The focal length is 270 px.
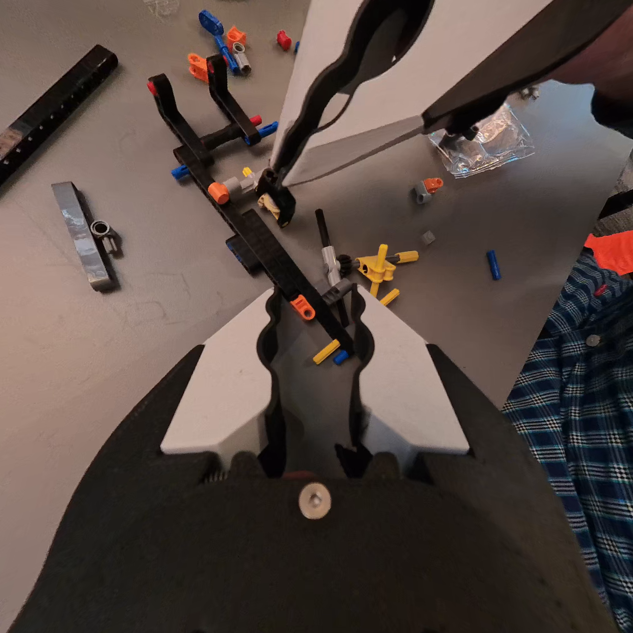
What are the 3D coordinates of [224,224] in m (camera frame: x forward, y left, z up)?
(0.154, 0.053, 0.053)

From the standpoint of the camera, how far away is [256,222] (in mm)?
151

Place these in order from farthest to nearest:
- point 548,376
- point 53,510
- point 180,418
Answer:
1. point 548,376
2. point 53,510
3. point 180,418

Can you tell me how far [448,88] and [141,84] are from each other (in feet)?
0.559

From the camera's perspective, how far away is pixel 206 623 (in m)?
0.037

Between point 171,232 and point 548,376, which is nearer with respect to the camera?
point 171,232

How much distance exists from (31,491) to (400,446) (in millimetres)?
147

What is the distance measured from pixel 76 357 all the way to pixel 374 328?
0.434 feet

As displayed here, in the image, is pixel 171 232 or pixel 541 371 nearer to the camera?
pixel 171 232

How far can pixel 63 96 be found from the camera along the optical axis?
13.2cm

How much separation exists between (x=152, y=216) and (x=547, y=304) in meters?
0.301

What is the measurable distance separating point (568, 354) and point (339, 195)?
238mm

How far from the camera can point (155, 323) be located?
0.133m

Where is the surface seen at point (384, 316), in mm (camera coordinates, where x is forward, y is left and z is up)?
(107, -28, 0)

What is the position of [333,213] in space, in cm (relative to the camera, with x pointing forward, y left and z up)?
(17.8, -1.1, 6.9)

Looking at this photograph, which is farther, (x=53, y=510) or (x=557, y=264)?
(x=557, y=264)

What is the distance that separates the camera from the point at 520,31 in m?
0.077

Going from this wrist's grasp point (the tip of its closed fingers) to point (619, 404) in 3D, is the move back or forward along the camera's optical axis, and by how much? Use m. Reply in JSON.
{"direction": "forward", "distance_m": 0.025}

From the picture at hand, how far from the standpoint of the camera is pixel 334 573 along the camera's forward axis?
0.134 feet

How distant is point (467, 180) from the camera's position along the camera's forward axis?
0.745 ft

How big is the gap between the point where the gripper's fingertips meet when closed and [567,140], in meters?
0.355

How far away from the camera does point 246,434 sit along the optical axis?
0.218ft

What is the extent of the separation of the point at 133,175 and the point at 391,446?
17.7cm

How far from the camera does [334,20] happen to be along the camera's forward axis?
0.092 meters

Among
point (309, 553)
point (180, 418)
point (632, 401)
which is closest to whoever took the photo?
point (309, 553)

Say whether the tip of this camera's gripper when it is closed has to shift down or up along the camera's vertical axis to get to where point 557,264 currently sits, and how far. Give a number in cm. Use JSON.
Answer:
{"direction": "up", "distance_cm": 3.2}

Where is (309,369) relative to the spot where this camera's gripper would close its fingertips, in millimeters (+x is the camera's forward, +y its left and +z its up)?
(1, 4, -46)
